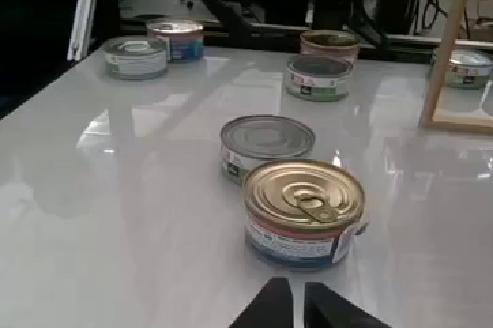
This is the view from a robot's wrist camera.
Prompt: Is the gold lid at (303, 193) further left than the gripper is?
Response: no

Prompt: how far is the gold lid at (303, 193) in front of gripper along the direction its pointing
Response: The forward distance from the fingertips along the approach axis to the gold lid at (303, 193) is 0.204m.

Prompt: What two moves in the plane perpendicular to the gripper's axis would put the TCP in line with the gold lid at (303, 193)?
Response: In the end effector's frame, pointing the fingers straight at the gold lid at (303, 193) calls for a shift of 0.023m to the right and 0.037m down.

